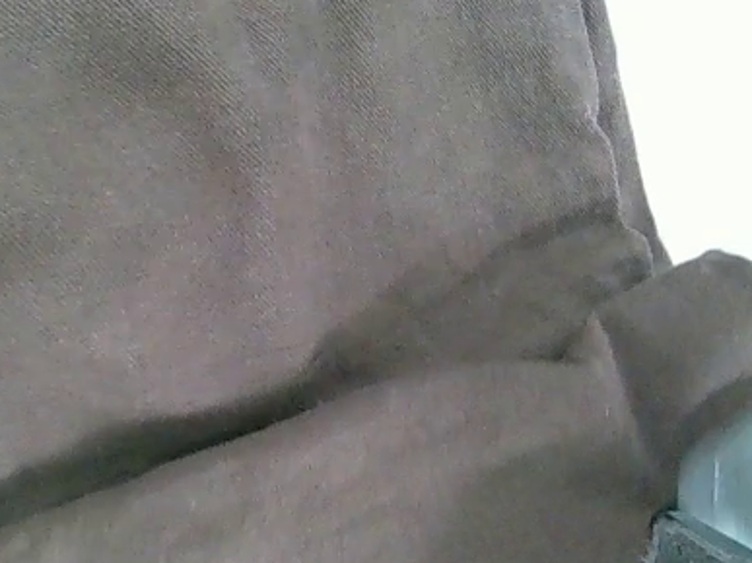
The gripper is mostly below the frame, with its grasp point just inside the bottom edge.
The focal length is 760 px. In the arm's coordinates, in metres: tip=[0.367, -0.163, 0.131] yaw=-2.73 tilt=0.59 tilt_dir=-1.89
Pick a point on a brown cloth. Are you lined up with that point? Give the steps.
Brown cloth: pixel (300, 373)
Going straight down, the gripper lands at: (109, 416)
Gap right in the picture ~ 0.055 m
Gap up in the picture ~ 0.006 m
Picture right, in the arm's axes = (cos(yaw), sin(yaw)) = (cos(-2.73), sin(-2.73)) = (-0.916, -0.400)
Picture up, in the arm's axes = (-sin(yaw), cos(yaw)) = (0.400, -0.916)
Move = gap right * picture right + gap up * picture up = 0.055 * (-0.916, -0.400) + 0.006 * (0.400, -0.916) = (-0.048, -0.027) m
Target = tip + move = (0.367, -0.163) + (-0.048, -0.027) = (0.319, -0.190) m
Distance to move = sqrt((-0.048)**2 + (-0.027)**2) = 0.055 m
Lined up (within 0.02 m)? 0.055 >= 0.02, so no
